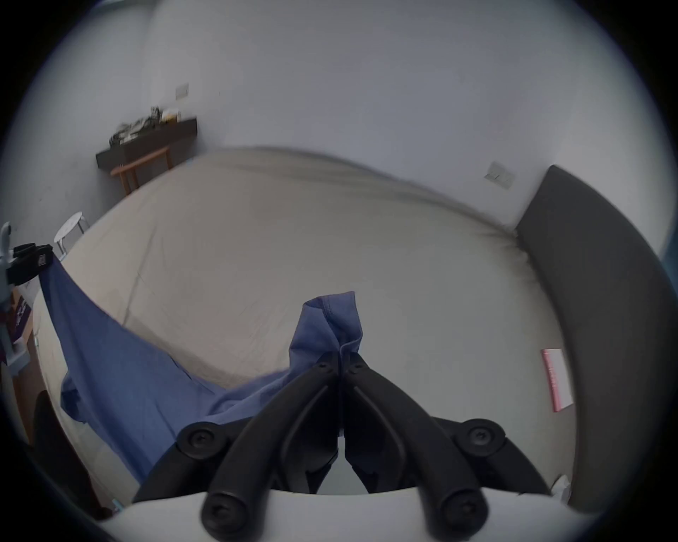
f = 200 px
Relative to the camera, the spot at (x=185, y=204) sits at a depth of 55 cm.
Between the spot at (x=470, y=331) and the spot at (x=285, y=397), the nearer to the camera turns out to be the spot at (x=285, y=397).
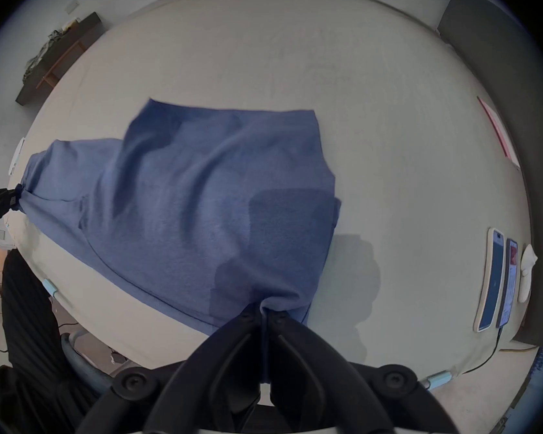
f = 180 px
Relative to the camera, the spot at (x=420, y=283) sits at a depth of 14 cm.
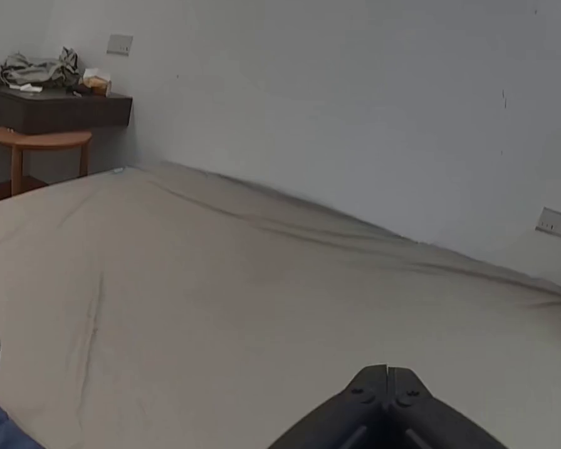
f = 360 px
Relative to the camera, the spot at (x=377, y=276) sits at a depth of 98 cm.
